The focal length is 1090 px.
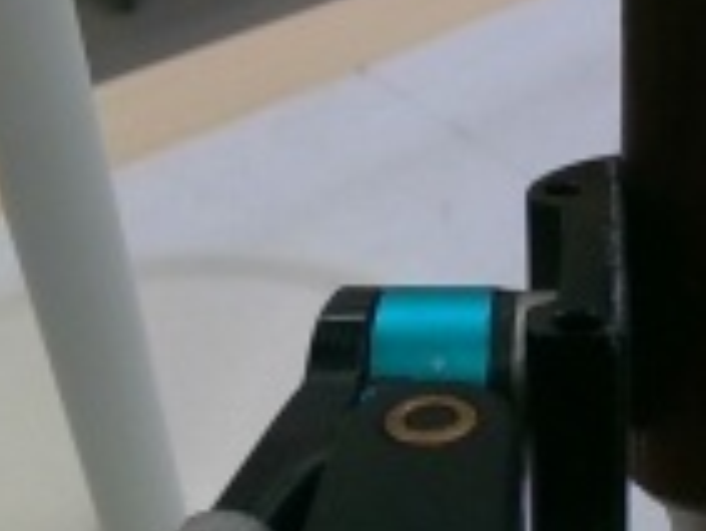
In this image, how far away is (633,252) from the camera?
0.313 feet

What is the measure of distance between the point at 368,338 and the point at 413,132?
0.342m

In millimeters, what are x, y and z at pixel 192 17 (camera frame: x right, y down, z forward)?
(-247, -400, 1829)

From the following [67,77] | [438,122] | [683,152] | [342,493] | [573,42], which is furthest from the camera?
[573,42]

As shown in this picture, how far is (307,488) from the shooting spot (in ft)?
0.249

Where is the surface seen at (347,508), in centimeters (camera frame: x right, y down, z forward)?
(0.0, 1.4, 6.4)

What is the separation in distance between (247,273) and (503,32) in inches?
7.50

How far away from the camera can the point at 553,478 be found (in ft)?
0.254

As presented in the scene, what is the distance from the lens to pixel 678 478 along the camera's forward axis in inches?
3.91

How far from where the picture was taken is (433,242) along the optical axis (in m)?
0.373

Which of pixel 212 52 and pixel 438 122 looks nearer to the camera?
pixel 438 122

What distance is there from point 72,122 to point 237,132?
221 millimetres

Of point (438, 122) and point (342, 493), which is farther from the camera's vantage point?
point (438, 122)

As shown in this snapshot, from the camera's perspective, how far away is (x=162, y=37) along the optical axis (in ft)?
5.849

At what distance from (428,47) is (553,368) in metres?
0.406

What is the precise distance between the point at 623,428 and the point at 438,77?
383 mm

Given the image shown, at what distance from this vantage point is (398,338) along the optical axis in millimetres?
83

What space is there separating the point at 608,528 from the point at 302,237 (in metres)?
0.301

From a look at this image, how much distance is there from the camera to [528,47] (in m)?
0.467

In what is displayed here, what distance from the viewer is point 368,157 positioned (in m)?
0.409

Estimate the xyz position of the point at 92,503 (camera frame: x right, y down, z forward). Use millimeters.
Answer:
(-55, 52, 264)

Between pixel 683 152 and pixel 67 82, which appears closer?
pixel 683 152

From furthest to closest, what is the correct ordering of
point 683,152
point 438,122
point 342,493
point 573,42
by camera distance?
point 573,42
point 438,122
point 683,152
point 342,493
